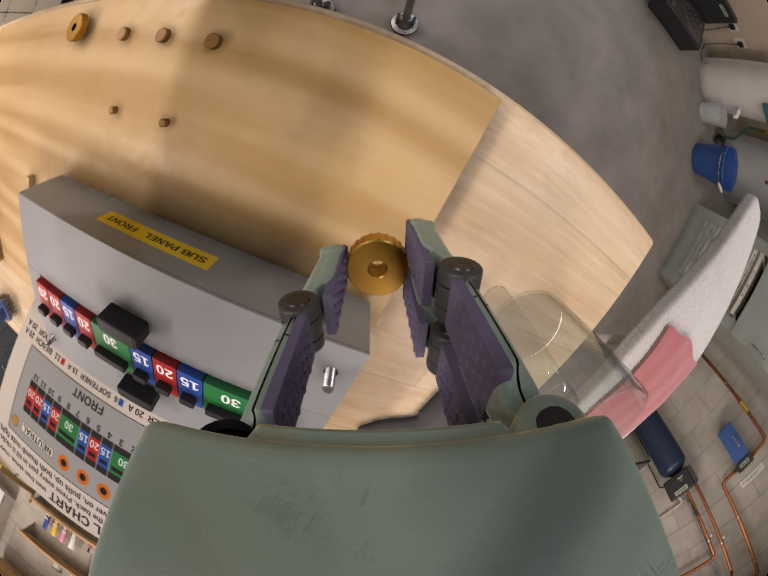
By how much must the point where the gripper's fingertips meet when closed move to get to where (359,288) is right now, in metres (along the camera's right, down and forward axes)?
(-0.009, 0.005, 0.012)

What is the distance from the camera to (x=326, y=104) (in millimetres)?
164

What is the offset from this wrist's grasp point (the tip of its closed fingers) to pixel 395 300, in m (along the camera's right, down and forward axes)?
(0.014, 0.016, 0.131)

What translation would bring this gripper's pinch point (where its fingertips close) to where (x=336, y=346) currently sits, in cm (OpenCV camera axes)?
(-2.7, 4.2, 5.0)

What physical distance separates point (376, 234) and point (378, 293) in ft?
0.10

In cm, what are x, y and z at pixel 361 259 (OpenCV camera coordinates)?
(-1.0, -1.3, 13.4)

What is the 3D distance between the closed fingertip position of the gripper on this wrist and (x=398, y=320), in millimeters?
148

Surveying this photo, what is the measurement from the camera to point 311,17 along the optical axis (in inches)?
5.07

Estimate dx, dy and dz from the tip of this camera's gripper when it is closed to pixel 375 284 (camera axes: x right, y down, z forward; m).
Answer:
(-0.001, 0.003, 0.011)

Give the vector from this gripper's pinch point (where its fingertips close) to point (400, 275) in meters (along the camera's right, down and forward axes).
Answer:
(0.011, -0.001, 0.009)

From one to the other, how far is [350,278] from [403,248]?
2.9cm

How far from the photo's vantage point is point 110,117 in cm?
13.9

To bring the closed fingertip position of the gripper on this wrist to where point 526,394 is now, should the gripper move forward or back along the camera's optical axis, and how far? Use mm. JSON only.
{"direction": "back", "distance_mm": 78}

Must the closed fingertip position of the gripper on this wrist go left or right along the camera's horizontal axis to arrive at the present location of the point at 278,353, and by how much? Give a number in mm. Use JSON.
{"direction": "left", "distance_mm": 26}

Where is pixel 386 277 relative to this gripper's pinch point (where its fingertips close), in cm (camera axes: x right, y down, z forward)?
(0.5, 0.0, 0.9)

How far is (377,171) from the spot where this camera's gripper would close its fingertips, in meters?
0.10

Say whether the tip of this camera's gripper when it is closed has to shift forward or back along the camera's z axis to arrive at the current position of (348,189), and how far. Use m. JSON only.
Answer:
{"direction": "forward", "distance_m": 0.065}

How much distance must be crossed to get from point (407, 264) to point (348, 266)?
2.8cm

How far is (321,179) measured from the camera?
0.19 meters

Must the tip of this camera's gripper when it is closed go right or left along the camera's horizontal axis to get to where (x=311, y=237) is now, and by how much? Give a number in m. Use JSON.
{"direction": "left", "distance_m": 0.052}
